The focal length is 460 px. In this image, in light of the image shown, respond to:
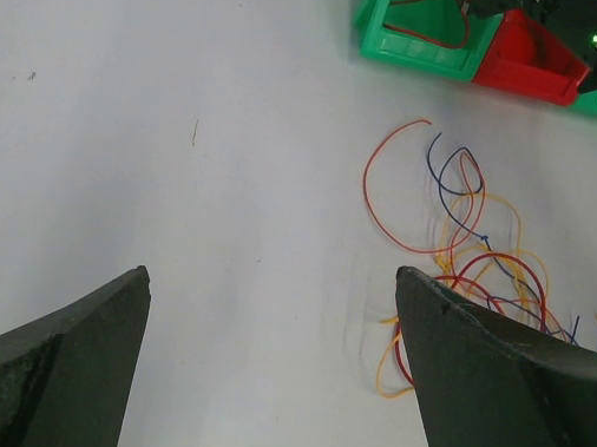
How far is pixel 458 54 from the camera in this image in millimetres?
449

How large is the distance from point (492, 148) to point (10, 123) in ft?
1.475

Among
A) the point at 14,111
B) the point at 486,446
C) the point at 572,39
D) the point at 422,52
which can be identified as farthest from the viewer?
the point at 422,52

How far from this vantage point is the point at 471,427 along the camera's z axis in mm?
95

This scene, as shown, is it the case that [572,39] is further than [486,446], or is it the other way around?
[572,39]

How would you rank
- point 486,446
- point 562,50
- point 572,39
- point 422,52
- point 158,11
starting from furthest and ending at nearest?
point 562,50
point 422,52
point 158,11
point 572,39
point 486,446

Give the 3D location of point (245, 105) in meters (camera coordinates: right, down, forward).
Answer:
(-0.048, -0.107, 0.415)

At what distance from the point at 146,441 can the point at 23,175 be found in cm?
22.1

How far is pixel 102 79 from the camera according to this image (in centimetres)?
38.2

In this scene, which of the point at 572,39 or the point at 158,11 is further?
the point at 158,11

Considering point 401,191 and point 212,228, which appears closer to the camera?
point 212,228

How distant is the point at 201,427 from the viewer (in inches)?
13.26

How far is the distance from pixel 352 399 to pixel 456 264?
0.519 feet

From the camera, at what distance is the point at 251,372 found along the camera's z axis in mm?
357

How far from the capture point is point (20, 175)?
13.51 inches

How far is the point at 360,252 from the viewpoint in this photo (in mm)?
410

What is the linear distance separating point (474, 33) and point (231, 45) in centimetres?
23.9

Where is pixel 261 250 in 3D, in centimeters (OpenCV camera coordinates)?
(-3.1, 2.3, 38.4)

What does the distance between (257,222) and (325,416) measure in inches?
6.52

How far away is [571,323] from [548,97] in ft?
0.767

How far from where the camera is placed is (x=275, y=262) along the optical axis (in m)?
0.385

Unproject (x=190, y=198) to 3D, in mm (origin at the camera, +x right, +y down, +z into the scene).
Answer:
(-90, -21, 378)

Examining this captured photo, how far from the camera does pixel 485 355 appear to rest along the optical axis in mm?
88
